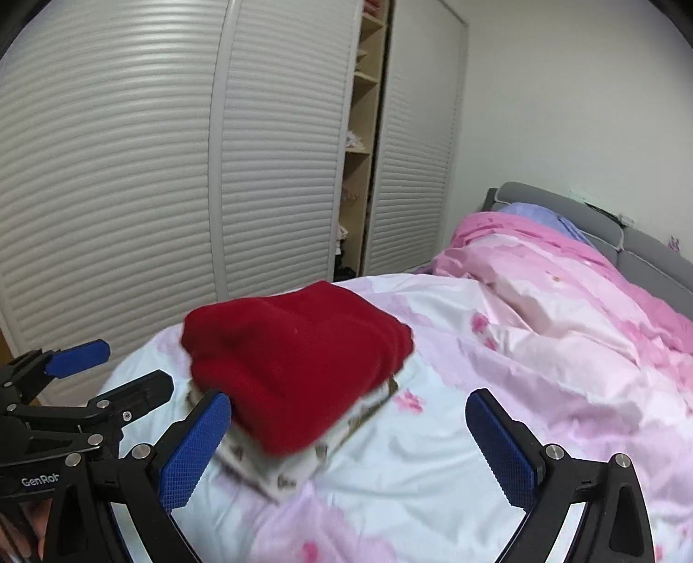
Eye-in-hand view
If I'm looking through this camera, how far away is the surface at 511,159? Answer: approximately 172 cm
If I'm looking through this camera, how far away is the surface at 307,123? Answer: approximately 109 cm
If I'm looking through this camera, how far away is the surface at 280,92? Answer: approximately 93 cm
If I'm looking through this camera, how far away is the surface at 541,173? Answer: approximately 158 cm
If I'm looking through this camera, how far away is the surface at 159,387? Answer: approximately 12 cm
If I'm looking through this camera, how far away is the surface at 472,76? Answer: approximately 169 cm
